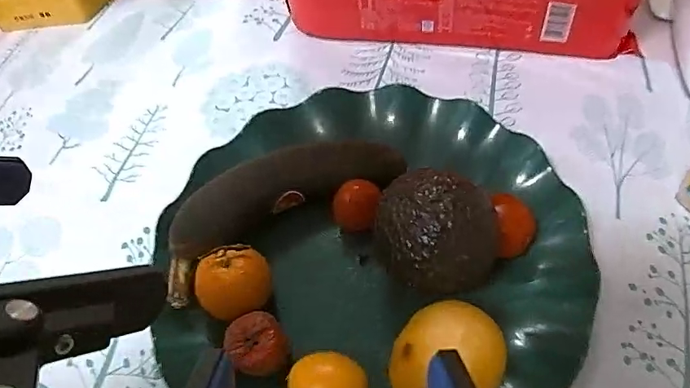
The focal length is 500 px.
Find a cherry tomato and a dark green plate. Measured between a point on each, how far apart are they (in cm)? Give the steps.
Cherry tomato: pixel (515, 217), depth ≈ 24.5 cm
Dark green plate: pixel (334, 302), depth ≈ 26.0 cm
Difference in the image plane ≈ 10.4 cm
Depth difference = 26.0 − 24.5 = 1.5 cm
Straight-line distance = √(difference in the image plane² + depth difference²) = √(10.4² + 1.5²) = 10.5 cm
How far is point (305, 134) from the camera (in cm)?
31.1
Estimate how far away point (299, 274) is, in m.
0.271
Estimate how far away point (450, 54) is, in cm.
36.3
